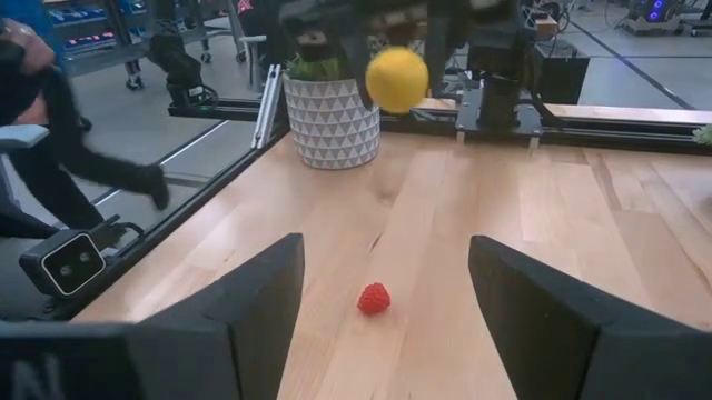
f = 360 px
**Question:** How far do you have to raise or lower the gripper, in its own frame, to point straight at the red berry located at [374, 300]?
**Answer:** 5.0 inches down

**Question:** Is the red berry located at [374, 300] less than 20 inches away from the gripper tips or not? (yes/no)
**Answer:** yes

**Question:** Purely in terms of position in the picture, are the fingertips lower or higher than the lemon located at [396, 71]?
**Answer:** lower

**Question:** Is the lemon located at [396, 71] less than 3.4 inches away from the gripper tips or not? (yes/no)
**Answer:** no

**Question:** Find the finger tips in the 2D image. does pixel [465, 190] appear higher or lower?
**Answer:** higher

